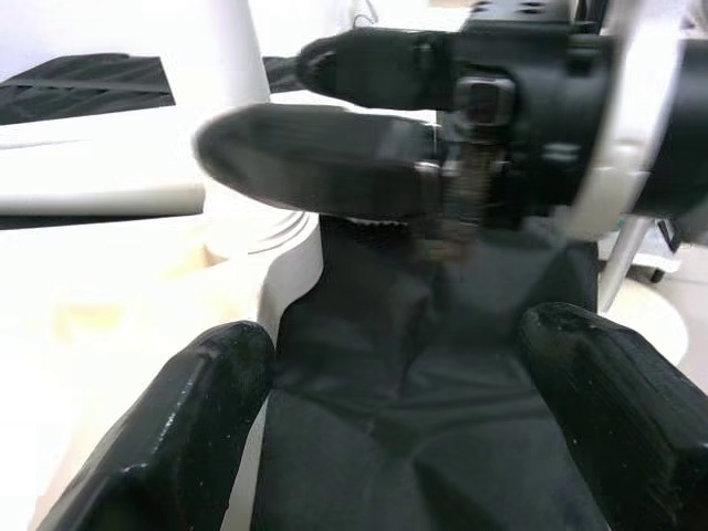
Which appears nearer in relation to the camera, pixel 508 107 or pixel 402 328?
pixel 508 107

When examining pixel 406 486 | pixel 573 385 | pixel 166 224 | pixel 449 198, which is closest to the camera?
pixel 573 385

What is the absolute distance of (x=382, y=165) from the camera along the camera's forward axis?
115 mm

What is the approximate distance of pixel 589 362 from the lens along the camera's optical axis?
0.073 metres

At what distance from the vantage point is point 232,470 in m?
0.076

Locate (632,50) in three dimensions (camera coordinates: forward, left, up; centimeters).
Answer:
(9.4, -5.7, 4.5)

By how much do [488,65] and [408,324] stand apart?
13.4cm

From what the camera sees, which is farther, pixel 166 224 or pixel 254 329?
pixel 166 224

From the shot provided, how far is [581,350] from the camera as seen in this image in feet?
0.249

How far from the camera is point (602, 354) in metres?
0.071

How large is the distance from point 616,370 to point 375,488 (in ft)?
0.375

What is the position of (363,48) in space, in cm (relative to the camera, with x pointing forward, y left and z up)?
(14.0, -0.1, 6.7)

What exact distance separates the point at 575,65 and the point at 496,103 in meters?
0.019

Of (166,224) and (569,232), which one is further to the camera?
(166,224)

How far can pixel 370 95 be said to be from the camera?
0.460 feet

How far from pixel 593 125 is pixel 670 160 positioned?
0.020 meters

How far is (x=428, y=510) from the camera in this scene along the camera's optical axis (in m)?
0.150

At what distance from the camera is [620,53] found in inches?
3.77

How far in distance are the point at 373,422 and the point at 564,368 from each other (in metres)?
0.110

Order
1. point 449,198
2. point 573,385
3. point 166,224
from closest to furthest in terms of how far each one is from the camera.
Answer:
point 573,385
point 449,198
point 166,224

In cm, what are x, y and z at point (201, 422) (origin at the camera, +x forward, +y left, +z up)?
(6.7, 2.4, -2.4)

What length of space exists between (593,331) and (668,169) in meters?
0.049

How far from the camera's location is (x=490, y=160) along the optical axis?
0.341 feet
